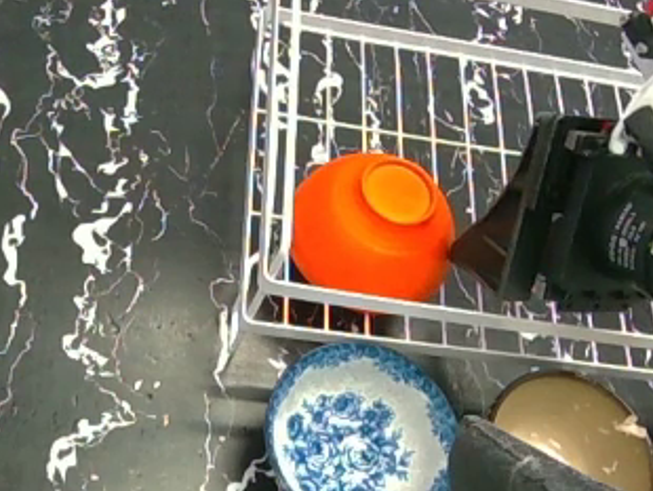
<question>how far away is the blue-and-white bowl seen at column 359, row 437 from the camera in this shot
Give it in cm.</question>
<answer>52.1 centimetres</answer>
<question>Pixel column 456, row 41 is how far from the camera in cm?</question>
<answer>70.5 centimetres</answer>
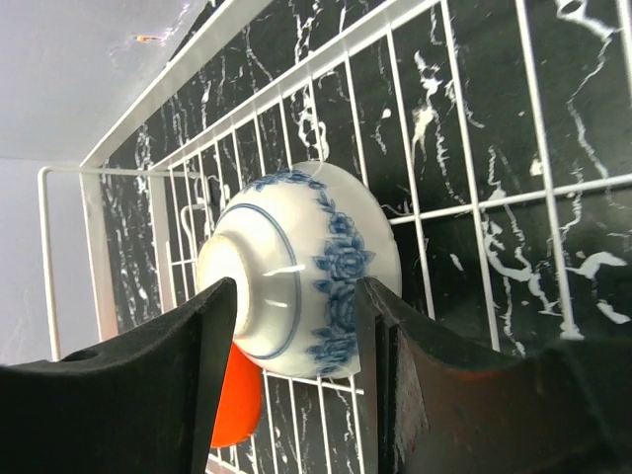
<question>how far away is pixel column 322, row 340 from the camera in this shot
Give it in cm.</question>
<answer>16.6 centimetres</answer>
<question>Pixel column 312, row 30 is how far from the camera in cm?</question>
<answer>26.7 centimetres</answer>
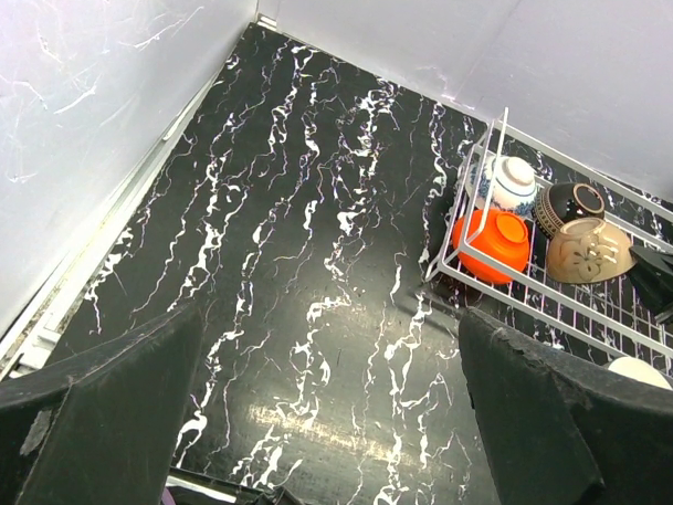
<question>how far away is the rack seen at column 472, row 282 from the camera in this shot
Give it in cm.</question>
<answer>56.6 centimetres</answer>
<question>Pixel column 619, row 148 is how far from the camera in cm?</question>
<answer>83.4 centimetres</answer>
